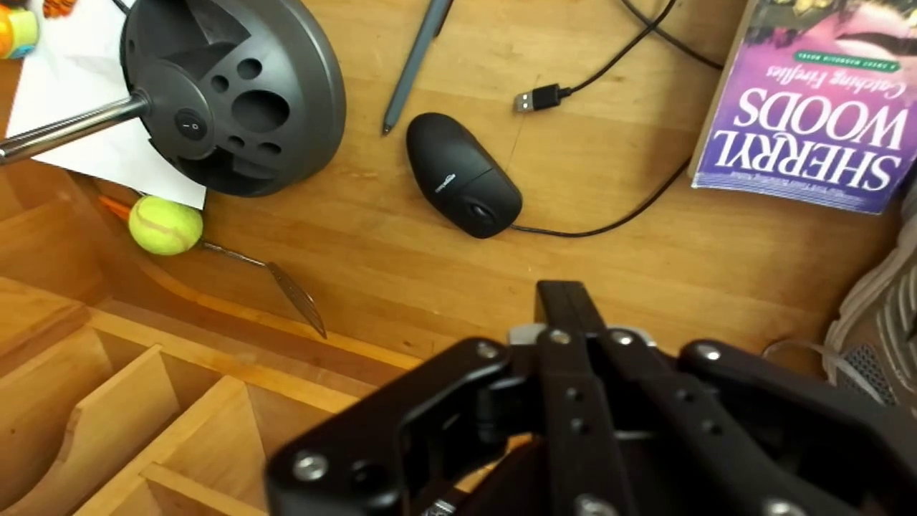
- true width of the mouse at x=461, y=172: 57 millimeters
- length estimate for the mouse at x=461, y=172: 106 millimeters
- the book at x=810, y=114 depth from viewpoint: 273 millimeters
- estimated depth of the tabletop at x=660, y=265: 392 millimeters
